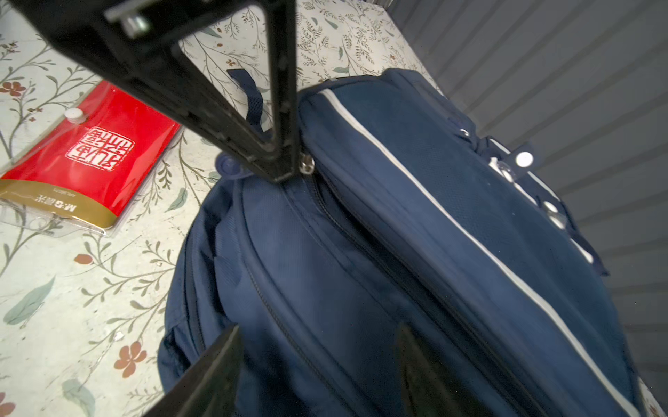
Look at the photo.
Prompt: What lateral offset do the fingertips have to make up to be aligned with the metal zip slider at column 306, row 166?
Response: 1.0 cm to the left

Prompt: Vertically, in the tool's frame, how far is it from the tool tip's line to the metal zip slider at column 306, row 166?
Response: 5.4 cm up

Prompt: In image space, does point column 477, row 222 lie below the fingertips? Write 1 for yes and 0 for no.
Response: 0

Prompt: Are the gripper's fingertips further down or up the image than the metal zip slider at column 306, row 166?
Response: down

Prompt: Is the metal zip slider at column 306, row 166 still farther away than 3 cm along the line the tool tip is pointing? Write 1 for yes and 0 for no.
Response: 1

